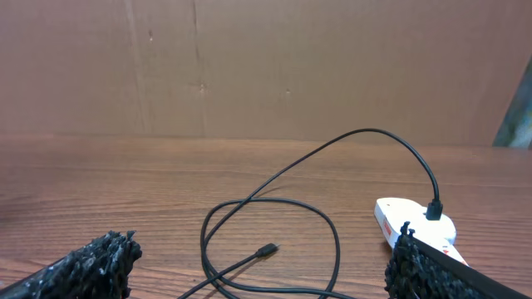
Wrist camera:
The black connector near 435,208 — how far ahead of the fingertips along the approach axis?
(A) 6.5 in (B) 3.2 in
A
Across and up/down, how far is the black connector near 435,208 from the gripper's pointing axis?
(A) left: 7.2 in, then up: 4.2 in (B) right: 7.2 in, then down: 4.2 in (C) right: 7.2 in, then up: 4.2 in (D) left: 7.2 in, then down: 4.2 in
B
